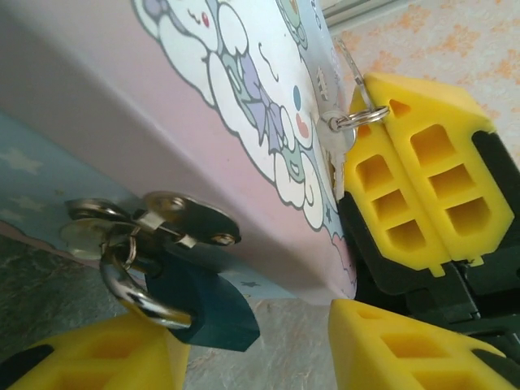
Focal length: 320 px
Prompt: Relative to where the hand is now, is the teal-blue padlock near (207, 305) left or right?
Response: left

